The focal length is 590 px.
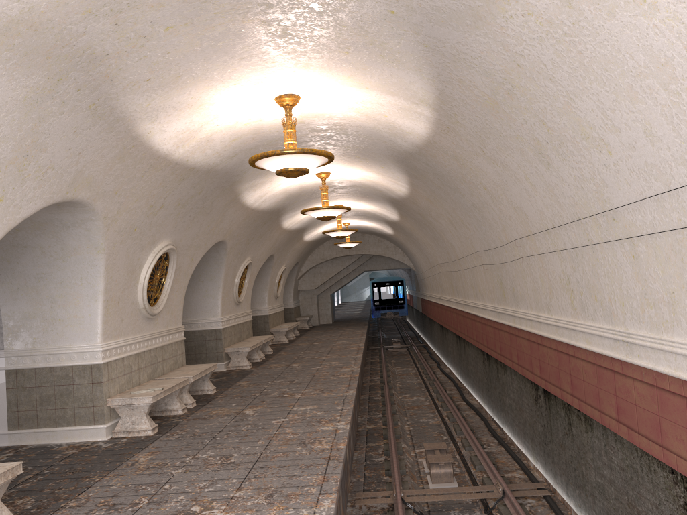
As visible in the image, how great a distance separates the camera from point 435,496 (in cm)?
737

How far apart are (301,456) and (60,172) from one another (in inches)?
146

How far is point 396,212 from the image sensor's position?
15.7 m

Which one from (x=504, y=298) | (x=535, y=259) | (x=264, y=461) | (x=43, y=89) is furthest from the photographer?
(x=504, y=298)

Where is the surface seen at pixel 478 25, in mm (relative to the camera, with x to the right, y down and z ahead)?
(933, -1604, 4104)

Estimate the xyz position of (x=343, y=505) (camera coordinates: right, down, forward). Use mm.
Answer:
(-3, 2310, 5529)

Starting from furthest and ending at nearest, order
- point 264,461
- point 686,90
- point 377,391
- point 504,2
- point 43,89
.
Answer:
point 377,391
point 264,461
point 43,89
point 504,2
point 686,90

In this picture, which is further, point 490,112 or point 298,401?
point 298,401

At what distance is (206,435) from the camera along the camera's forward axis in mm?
7462

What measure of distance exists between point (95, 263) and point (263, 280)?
12107 millimetres

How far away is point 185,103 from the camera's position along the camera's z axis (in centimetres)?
631

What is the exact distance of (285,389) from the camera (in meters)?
10.4

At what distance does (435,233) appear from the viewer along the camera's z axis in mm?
13942

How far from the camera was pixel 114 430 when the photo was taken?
25.3 feet

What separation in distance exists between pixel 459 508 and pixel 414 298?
23537 millimetres

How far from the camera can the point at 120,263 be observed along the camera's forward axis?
7966 mm

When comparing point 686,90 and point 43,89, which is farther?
point 43,89

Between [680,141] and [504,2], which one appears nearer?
[680,141]

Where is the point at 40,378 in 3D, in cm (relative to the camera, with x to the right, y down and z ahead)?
(-392, 157, 770)

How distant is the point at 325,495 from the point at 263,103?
4446 millimetres

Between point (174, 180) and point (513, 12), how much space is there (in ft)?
18.2

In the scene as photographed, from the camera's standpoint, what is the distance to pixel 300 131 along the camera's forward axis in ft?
28.0

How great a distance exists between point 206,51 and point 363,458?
6.73m
